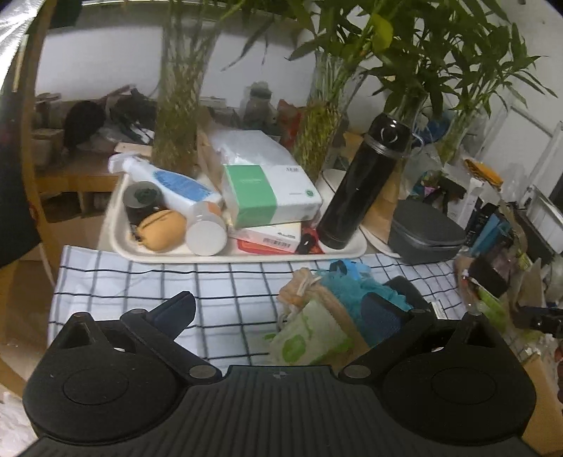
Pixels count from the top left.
Query: Find the distance between the tissue box at (276, 194) and the camera. Give it in centimetres.
Result: 37
Query: How far is the black-and-white checked cloth from where the picture was taken? Give it in centimetres.
Result: 31
Query: The tissue box at (276, 194) — real length? Give it in centimetres.
Result: 14
